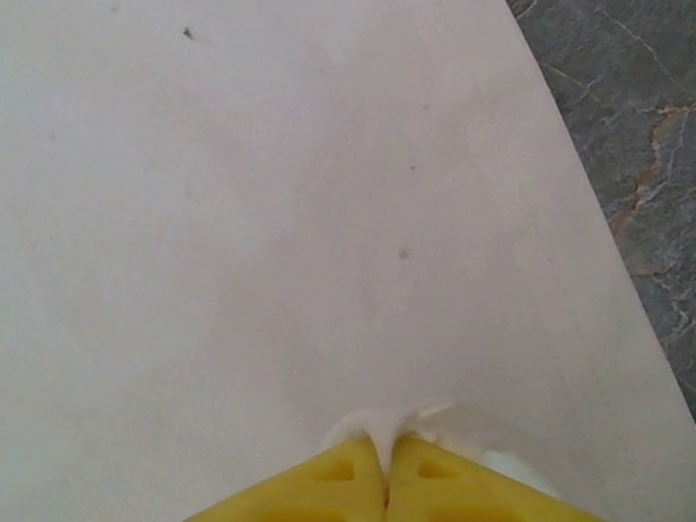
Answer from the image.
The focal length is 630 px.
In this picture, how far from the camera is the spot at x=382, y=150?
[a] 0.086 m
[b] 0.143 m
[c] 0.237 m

b

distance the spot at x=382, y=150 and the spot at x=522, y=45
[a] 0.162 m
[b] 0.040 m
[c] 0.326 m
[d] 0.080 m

b

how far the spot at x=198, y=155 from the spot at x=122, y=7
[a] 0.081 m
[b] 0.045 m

b

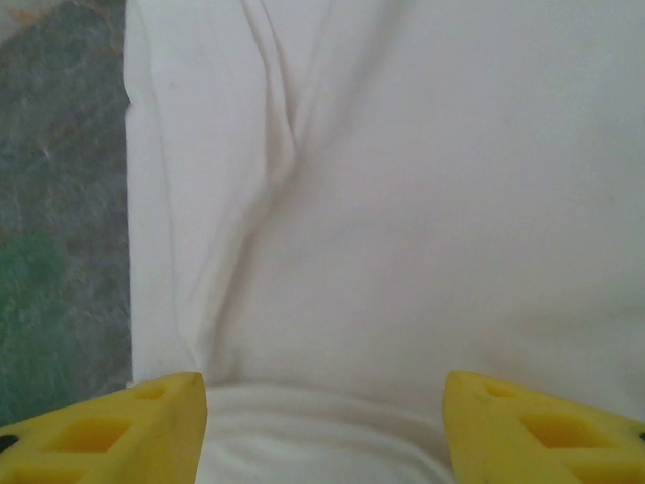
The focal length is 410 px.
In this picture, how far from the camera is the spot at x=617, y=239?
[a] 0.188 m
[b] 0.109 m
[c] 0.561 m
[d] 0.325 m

b

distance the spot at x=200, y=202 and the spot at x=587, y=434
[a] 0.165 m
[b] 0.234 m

a

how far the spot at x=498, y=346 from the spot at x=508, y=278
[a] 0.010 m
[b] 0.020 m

b

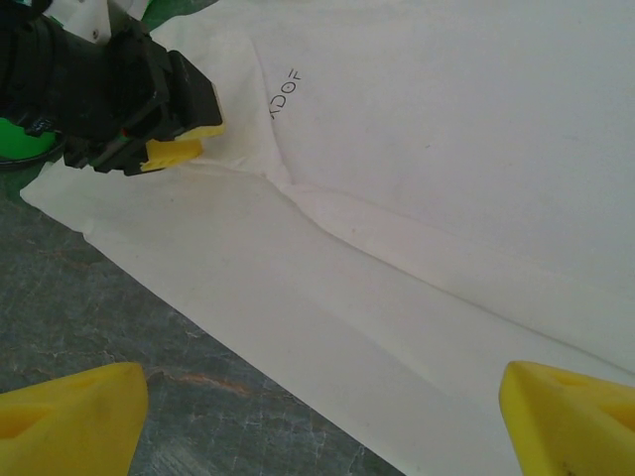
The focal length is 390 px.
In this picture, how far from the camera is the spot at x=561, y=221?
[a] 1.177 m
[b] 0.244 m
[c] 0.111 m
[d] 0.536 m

b

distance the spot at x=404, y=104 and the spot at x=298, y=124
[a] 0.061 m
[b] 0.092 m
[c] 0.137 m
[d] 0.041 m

b

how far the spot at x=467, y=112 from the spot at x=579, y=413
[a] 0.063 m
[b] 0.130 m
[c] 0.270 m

c

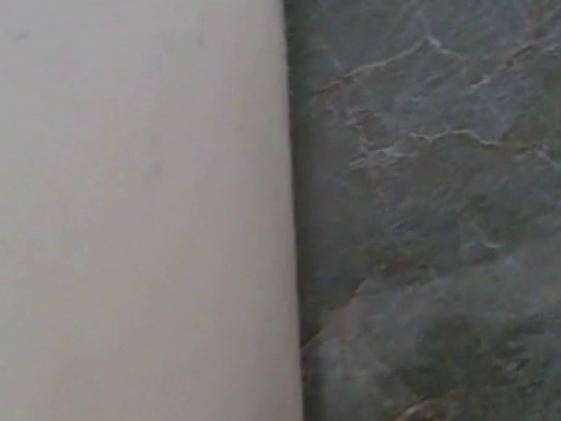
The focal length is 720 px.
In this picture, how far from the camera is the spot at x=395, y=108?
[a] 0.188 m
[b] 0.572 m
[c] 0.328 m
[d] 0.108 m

d

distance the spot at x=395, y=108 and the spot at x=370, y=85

0.005 m

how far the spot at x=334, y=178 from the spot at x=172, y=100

0.027 m

